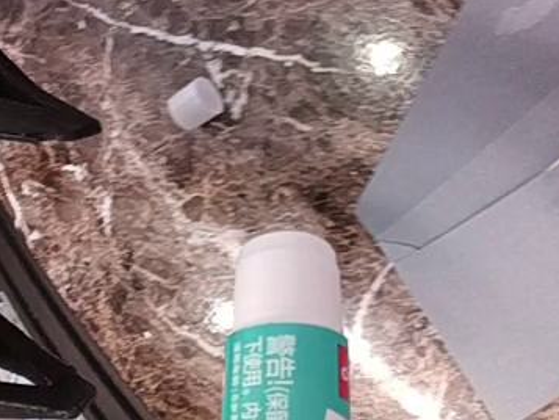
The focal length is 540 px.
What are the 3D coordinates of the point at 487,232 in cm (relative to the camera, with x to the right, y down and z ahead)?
(9.2, 1.1, 22.5)

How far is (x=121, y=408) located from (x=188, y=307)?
100 millimetres

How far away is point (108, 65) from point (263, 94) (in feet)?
0.464

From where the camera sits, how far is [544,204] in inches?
8.38

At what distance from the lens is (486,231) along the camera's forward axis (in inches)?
8.88

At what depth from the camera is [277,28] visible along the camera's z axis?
0.291 metres

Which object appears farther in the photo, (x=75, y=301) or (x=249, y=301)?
(x=75, y=301)

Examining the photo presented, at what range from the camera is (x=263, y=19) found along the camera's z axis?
0.296 meters

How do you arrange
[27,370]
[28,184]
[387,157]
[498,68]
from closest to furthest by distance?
1. [27,370]
2. [498,68]
3. [387,157]
4. [28,184]

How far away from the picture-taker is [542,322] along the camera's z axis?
8.30 inches

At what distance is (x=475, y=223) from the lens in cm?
22.8

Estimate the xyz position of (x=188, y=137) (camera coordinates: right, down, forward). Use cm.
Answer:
(-5.5, -4.4, 32.0)

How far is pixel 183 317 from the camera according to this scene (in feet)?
1.035

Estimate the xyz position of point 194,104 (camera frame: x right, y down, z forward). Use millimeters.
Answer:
(-47, -58, 292)

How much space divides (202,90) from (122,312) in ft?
0.511

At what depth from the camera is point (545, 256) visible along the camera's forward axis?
21.2 centimetres

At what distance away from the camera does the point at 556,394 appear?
0.205m

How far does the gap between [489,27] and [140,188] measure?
0.757 feet

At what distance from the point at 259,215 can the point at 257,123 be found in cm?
5.1

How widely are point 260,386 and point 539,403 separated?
0.179 m

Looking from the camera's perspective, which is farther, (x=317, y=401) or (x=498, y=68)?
(x=498, y=68)

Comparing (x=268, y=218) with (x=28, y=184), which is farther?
(x=28, y=184)

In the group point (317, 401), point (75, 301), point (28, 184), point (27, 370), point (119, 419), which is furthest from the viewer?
point (28, 184)
